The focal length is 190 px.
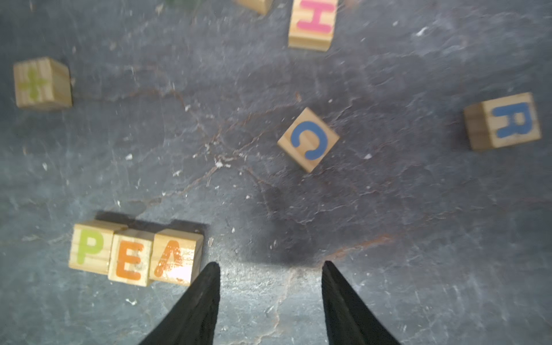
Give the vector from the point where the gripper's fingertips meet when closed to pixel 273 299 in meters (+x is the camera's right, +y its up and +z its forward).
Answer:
(0.001, -0.041, 0.048)

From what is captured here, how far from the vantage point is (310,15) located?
0.14 metres

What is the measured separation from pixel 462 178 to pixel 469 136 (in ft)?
0.10

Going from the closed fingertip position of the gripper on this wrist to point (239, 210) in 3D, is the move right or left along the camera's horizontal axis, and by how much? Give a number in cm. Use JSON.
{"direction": "left", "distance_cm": 2.5}

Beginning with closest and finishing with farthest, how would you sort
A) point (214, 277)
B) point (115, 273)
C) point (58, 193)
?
point (214, 277)
point (115, 273)
point (58, 193)

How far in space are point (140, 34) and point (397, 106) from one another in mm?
210

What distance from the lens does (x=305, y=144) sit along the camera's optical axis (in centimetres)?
13.2

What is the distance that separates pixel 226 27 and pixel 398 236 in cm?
19.8

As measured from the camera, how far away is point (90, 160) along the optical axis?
0.15 m

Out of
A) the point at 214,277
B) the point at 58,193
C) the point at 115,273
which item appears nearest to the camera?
the point at 214,277

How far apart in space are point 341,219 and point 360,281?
0.04 meters

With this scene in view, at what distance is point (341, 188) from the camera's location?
0.471 ft

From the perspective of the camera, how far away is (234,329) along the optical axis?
0.472ft

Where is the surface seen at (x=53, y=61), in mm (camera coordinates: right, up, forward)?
(-169, 76, 149)

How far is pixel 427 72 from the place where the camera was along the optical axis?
14.3 cm

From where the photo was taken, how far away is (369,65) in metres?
0.15

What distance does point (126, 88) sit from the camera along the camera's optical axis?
156 mm

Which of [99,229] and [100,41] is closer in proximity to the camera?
[99,229]

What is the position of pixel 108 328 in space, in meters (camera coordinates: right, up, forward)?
(-0.126, -0.116, 0.149)

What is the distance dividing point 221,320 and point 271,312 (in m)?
0.04

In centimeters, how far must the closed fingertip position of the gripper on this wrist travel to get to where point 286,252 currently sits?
5.0

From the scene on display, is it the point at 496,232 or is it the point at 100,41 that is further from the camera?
the point at 100,41

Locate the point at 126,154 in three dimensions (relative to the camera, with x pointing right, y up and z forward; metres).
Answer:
(-0.116, 0.009, 0.154)

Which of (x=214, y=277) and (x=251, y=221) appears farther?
(x=251, y=221)

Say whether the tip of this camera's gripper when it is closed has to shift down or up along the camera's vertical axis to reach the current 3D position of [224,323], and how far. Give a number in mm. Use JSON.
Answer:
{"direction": "down", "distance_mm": 58}

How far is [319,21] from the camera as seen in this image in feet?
0.44

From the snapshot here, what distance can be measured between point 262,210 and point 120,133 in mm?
127
